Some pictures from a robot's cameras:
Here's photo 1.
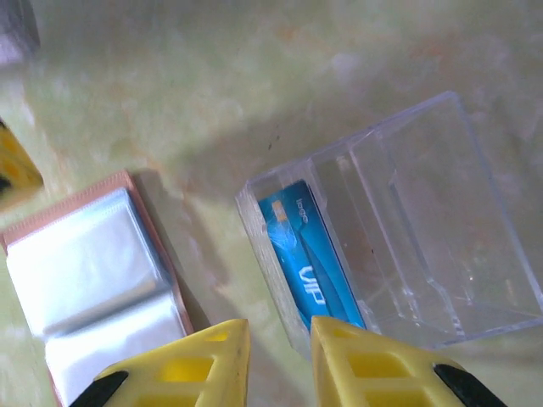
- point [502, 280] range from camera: 193 mm
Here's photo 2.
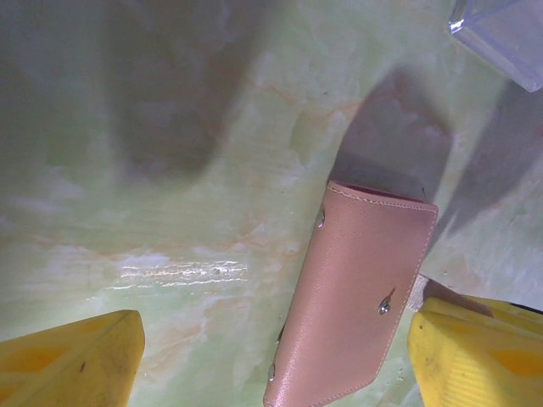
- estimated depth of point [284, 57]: 117 mm
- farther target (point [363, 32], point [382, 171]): Point [382, 171]
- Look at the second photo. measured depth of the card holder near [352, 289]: 143 mm
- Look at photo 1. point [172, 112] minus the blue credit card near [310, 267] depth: 47 mm
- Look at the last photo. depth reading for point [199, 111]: 106 mm
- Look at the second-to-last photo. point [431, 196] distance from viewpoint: 197 mm
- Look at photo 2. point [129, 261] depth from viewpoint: 108 mm
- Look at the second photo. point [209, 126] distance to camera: 110 mm
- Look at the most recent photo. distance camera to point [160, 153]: 104 mm
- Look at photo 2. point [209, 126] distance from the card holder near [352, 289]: 90 mm
